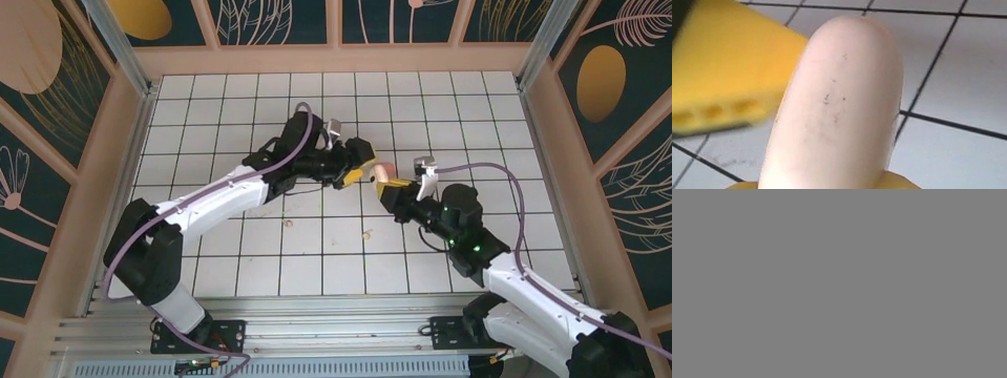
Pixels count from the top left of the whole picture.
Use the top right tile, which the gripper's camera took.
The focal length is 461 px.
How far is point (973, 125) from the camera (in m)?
0.311
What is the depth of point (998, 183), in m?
0.276
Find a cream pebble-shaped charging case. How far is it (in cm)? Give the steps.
Location: (832, 127)
Opposite edges: (773, 126), (889, 161)
Size in the image = √((889 − 773)² + (161 − 126)²) = 121 px
True size ≈ 2.2 cm
Depth = focal length × true size ÷ size in the image = 461 × 2.2 ÷ 121 = 8.4 cm
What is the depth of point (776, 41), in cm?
15.2
